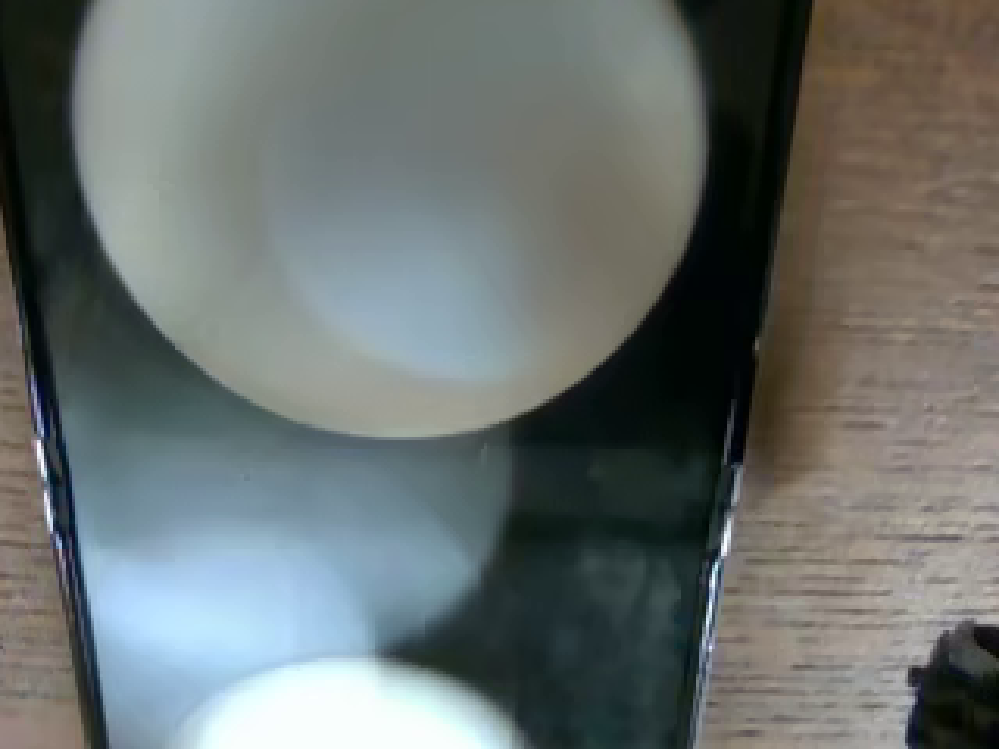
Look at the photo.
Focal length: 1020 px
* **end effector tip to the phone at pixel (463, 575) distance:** 19 mm
